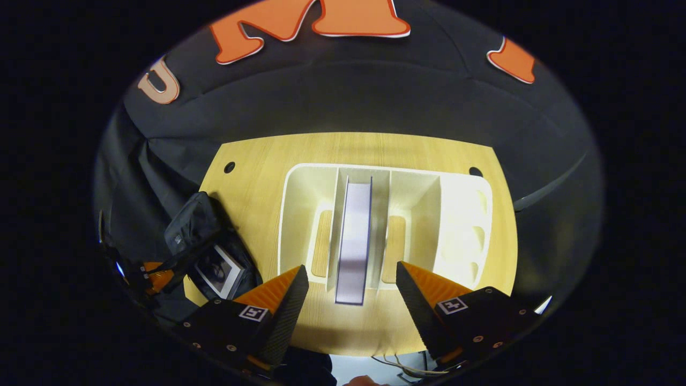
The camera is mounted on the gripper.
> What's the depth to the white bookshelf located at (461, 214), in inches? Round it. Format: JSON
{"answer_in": 9}
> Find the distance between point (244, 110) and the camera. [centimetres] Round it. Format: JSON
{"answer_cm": 37}
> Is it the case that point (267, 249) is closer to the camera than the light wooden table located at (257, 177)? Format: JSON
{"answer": true}
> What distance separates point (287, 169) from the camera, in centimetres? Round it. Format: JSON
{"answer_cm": 49}
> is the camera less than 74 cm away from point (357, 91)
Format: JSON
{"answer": true}
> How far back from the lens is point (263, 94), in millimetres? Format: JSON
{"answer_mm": 317}
